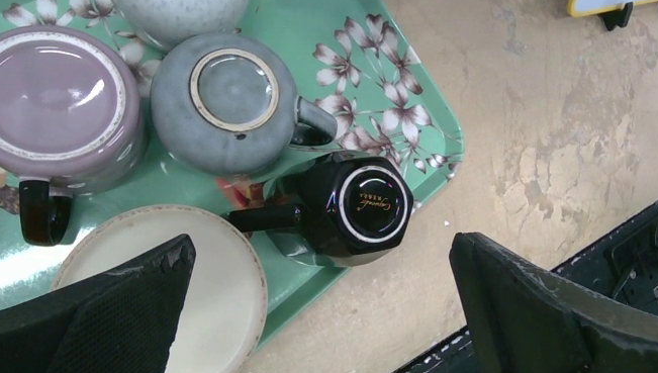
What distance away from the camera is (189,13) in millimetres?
282

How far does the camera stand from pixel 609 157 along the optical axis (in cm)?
52.0

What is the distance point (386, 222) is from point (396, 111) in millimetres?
174

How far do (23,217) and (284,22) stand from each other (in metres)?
0.244

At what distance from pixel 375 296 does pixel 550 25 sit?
394 millimetres

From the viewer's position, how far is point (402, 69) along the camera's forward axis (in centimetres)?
41.7

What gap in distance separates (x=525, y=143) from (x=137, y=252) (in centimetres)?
41.0

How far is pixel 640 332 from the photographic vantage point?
0.065m

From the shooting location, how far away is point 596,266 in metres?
0.484

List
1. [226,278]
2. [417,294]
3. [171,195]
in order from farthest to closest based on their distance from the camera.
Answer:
[417,294], [171,195], [226,278]

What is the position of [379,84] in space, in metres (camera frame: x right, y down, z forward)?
(0.048, -0.097, 0.406)

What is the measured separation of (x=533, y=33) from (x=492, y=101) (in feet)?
0.381

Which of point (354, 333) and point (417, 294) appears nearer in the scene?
point (354, 333)

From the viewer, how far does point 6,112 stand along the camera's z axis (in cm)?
22.4

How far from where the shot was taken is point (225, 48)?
268mm

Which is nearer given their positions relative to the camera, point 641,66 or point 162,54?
point 162,54

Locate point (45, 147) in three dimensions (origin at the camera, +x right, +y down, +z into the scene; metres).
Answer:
(-0.145, -0.020, 0.229)

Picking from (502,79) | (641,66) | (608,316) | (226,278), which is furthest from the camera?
(641,66)

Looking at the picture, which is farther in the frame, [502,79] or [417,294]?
[502,79]

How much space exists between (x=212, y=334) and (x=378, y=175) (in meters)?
0.127

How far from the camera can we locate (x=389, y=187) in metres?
0.267

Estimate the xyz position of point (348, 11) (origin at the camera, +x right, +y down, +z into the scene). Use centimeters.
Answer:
(1.8, -16.5, 40.3)

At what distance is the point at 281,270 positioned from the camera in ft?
1.162
